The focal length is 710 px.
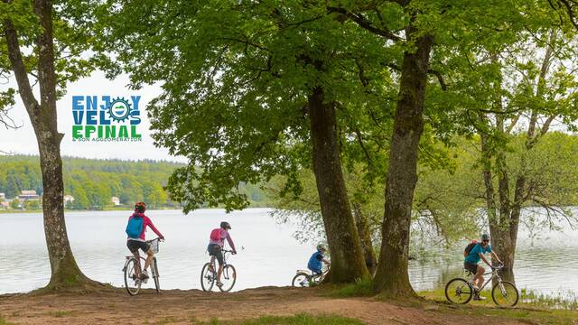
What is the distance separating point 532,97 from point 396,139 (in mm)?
6680

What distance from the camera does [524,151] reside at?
31.6 m

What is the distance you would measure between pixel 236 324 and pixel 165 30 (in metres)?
9.54

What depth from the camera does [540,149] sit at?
31375 millimetres

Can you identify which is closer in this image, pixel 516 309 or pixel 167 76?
pixel 516 309

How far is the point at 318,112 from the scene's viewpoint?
21016 millimetres

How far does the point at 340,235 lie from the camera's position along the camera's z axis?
806 inches

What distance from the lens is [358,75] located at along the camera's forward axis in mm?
21688

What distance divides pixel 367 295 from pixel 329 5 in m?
6.85

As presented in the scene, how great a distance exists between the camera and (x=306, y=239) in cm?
3956

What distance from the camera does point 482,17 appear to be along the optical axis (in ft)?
48.2

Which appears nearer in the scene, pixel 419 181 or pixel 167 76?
pixel 167 76

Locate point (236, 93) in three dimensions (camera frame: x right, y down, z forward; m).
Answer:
(-1.68, -2.20, 22.58)

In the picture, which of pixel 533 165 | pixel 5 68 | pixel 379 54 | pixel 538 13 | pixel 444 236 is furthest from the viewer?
pixel 444 236

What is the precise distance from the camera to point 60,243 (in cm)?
1970

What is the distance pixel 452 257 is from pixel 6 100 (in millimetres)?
35467

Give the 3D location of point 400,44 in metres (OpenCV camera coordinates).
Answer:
(2.47, -2.61, 15.70)

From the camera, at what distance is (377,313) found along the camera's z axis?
13555mm

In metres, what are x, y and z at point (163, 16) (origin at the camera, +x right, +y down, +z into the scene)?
(-3.48, -4.06, 19.78)

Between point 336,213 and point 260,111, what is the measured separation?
3.96 m

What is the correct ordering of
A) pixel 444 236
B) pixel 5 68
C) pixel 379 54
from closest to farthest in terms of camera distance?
pixel 379 54, pixel 5 68, pixel 444 236

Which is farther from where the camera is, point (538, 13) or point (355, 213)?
point (355, 213)

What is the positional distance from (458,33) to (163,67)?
928cm
